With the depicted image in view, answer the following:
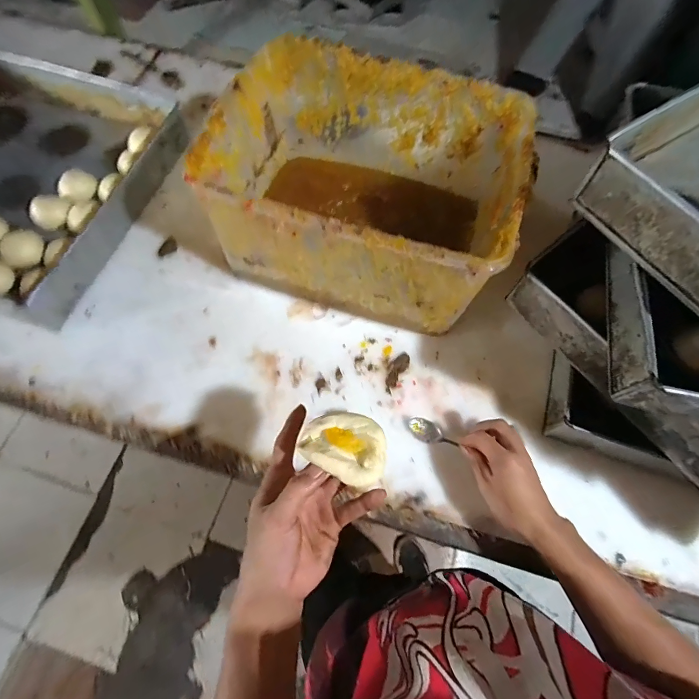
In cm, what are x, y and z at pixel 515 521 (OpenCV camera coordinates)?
(17.3, 17.8, 39.2)

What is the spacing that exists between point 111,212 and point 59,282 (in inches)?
5.10

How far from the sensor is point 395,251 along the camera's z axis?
15.02 inches

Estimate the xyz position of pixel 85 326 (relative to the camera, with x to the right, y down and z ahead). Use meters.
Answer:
(-0.362, -0.032, 0.516)

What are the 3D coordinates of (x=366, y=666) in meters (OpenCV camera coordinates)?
(0.017, 0.314, 0.374)

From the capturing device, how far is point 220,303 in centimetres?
54.3

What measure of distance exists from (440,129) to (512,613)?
22.72 inches

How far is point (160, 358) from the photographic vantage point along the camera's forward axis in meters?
0.507

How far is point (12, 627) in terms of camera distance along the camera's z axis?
4.038 ft

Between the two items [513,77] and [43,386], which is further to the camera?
[513,77]

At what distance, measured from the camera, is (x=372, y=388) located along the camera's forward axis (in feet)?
1.669

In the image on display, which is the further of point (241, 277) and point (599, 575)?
point (241, 277)

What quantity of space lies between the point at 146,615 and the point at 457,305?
133.5cm

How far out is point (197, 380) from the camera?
19.77 inches

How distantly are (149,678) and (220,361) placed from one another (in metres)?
1.152

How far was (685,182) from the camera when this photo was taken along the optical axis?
0.392m

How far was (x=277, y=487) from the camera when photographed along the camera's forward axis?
0.310m

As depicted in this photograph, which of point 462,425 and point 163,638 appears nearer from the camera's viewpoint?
point 462,425

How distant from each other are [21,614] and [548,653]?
1703 millimetres

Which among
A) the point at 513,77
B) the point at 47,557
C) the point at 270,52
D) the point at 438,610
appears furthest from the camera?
the point at 513,77

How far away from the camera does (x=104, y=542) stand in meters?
1.191

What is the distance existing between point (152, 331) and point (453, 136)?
1.682 feet

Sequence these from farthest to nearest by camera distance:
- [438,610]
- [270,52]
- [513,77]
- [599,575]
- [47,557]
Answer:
[513,77]
[47,557]
[270,52]
[438,610]
[599,575]
